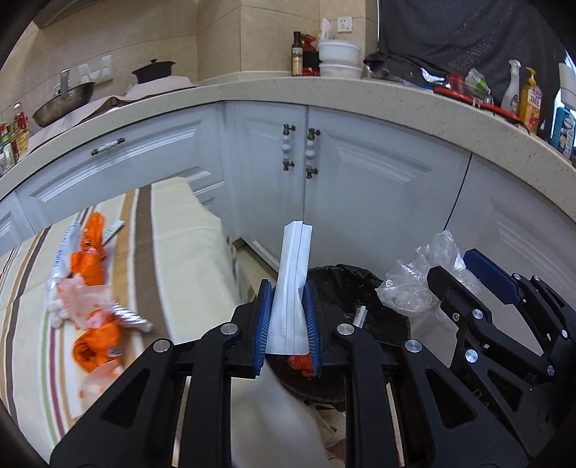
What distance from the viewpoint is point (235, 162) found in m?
0.766

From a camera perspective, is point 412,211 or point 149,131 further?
point 149,131

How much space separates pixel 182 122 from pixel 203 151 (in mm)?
138

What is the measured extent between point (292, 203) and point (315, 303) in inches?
20.79

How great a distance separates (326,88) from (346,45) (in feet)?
1.779

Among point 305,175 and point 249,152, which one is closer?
point 305,175

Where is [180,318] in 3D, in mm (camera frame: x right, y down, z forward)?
(-93, 73, 164)

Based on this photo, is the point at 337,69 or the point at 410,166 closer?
the point at 410,166

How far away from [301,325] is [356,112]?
1.134 feet

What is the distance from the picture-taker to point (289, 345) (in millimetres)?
99

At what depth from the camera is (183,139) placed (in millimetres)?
635

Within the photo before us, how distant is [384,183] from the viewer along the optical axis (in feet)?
1.226

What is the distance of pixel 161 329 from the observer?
6.04 inches

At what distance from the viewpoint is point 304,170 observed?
1.701ft

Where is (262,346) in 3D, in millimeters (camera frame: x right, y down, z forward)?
(-11, 46, 81)

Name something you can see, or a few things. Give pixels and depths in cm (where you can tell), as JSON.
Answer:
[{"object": "flat white paper packet", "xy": [292, 288], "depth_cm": 12.0}, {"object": "clear bag", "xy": [418, 284]}, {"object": "striped table", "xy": [187, 259], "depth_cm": 22.0}, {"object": "bin", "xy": [371, 310], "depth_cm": 41.5}]

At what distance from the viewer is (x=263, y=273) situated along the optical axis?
0.969 m

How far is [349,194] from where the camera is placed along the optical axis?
0.450 meters
